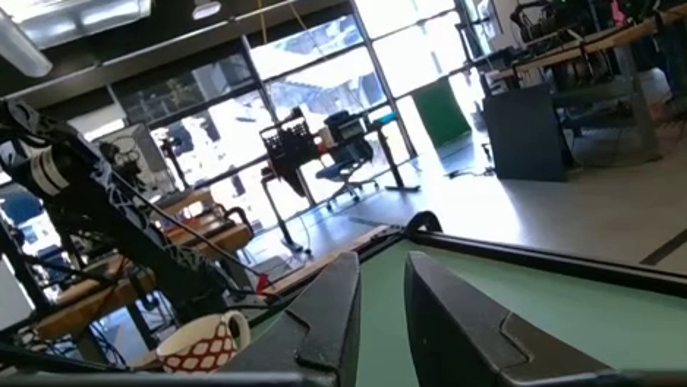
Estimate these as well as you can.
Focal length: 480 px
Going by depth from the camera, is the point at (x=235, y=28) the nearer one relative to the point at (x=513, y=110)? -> Nope
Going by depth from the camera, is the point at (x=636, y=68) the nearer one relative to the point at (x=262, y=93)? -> Yep
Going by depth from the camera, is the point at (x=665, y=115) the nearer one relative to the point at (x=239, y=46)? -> Yep
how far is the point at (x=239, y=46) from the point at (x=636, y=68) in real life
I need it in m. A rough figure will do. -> 2.9 m
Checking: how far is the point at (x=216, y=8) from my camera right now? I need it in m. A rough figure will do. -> 3.5 m
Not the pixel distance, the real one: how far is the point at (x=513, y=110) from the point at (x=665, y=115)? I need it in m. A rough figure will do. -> 0.9 m
